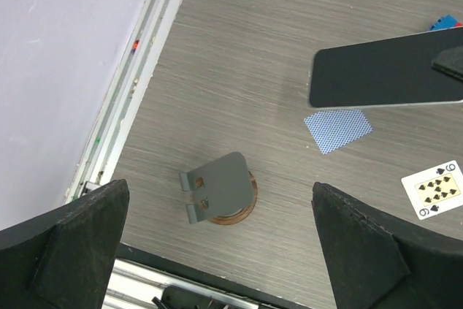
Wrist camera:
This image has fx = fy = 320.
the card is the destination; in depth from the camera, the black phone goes farther
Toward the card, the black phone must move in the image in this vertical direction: down.
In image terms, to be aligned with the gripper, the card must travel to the left.
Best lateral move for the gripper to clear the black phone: left.
